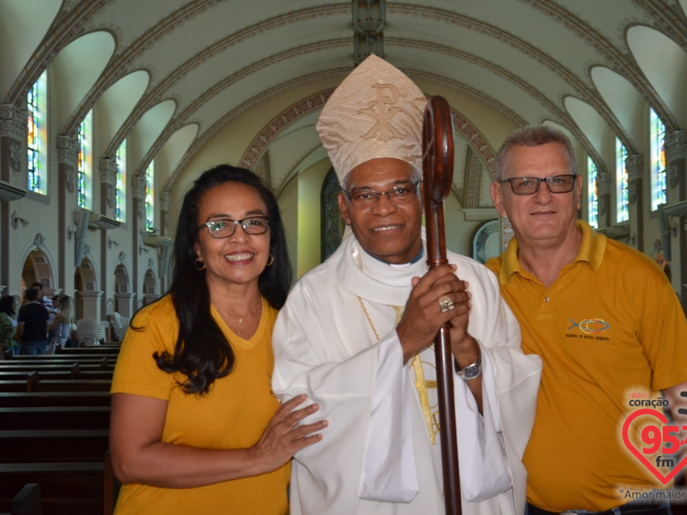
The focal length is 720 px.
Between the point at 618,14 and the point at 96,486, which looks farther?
the point at 618,14

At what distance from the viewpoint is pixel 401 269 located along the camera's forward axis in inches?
81.4

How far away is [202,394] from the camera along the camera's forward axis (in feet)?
6.26

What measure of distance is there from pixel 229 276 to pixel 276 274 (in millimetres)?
251

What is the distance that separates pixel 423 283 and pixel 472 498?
579 millimetres

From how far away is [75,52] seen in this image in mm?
12924

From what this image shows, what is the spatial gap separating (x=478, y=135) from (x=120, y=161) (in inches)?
328

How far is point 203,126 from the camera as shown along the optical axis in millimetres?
17306

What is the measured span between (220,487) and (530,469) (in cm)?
83

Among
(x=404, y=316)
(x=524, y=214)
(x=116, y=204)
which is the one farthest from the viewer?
(x=116, y=204)

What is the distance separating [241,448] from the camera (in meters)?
1.91

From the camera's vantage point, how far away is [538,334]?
202 cm

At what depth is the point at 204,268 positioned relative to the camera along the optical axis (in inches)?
82.3

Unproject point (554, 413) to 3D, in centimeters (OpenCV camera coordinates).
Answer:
(57, 42, 196)

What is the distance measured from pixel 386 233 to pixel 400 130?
0.35 metres

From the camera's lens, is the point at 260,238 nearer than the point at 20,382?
Yes

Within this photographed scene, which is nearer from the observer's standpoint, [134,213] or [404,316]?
[404,316]

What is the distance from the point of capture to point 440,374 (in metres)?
1.57

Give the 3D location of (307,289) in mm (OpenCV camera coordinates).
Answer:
(-99, 88, 2021)

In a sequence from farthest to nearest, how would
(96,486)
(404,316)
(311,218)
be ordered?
1. (311,218)
2. (96,486)
3. (404,316)

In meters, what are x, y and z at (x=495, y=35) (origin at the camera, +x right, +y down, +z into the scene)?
(3.05, -4.46, 14.52)

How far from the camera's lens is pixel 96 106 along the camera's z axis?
14.9 m

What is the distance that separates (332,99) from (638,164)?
44.8 ft
